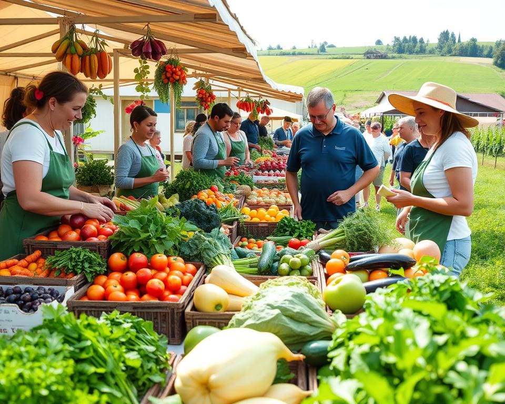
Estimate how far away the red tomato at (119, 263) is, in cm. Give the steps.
Opposite edges: (107, 262), (127, 262)
Physical size ≈ 12.5 cm
Size in pixels = 127 - 107 = 20 px
Focal length ≈ 470 px
Distance from the camera = focal length · physical size / size in pixels = 470 · 12.5 / 20 = 293.8 cm
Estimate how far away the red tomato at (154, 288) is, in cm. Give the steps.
Opposite edges: (155, 278), (155, 297)
Physical size ≈ 10.9 cm
Size in pixels = 297 - 278 = 19 px
Distance from the camera = focal length · physical size / size in pixels = 470 · 10.9 / 19 = 269.6 cm
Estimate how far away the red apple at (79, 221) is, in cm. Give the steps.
Opposite edges: (69, 220), (87, 220)
Physical size ≈ 12.5 cm
Size in pixels = 87 - 69 = 18 px
Distance from the camera = focal length · physical size / size in pixels = 470 · 12.5 / 18 = 326.4 cm
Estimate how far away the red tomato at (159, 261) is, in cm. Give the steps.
Opposite edges: (150, 262), (168, 262)
Physical size ≈ 11.2 cm
Size in pixels = 168 - 150 = 18 px
Distance from the camera = focal length · physical size / size in pixels = 470 · 11.2 / 18 = 292.4 cm
